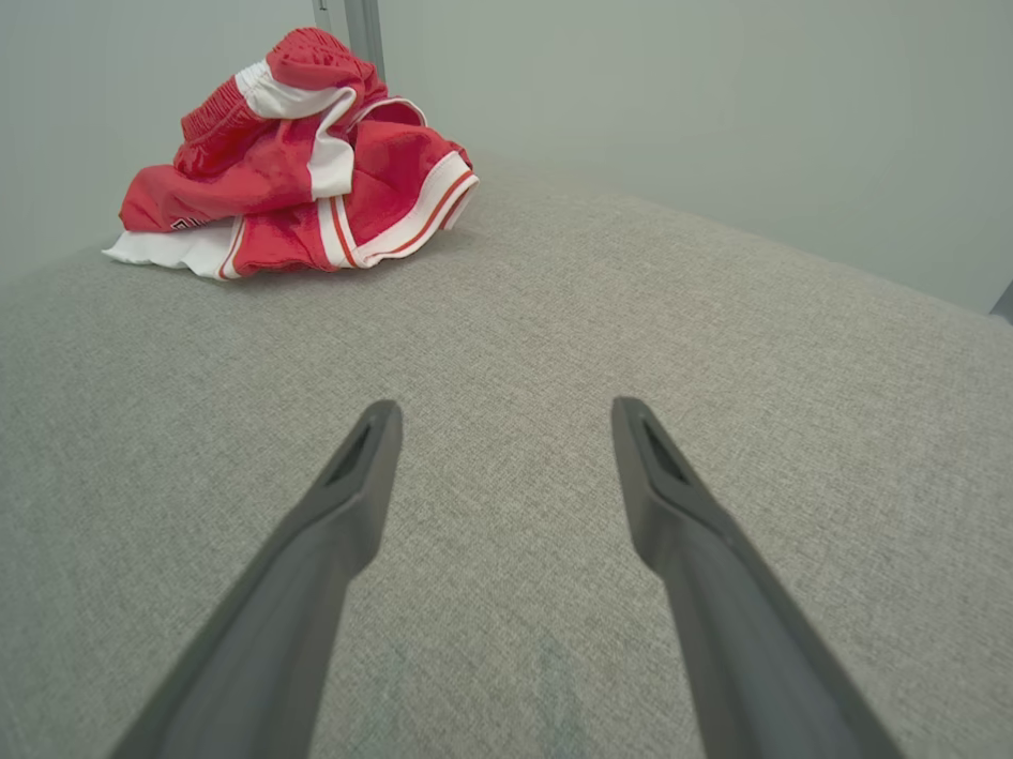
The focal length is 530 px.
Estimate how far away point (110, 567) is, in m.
0.200
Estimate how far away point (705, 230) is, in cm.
38.2
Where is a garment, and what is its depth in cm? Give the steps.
Pixel: (312, 179)
Endpoints: (190, 115), (356, 266)
Size in the image = sqrt((356 - 190)**2 + (266 - 115)**2) = 224 px
Real size ~ 13.8 cm
Depth = focal length * real size / size in the image = 530 * 13.8 / 224 = 32.7 cm
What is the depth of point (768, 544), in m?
0.185
